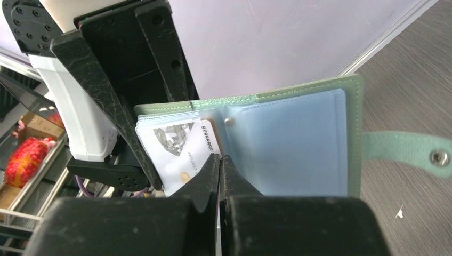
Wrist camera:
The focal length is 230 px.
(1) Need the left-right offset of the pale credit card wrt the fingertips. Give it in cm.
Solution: left by 2.5
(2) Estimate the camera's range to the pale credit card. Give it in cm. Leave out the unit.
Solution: 15.1
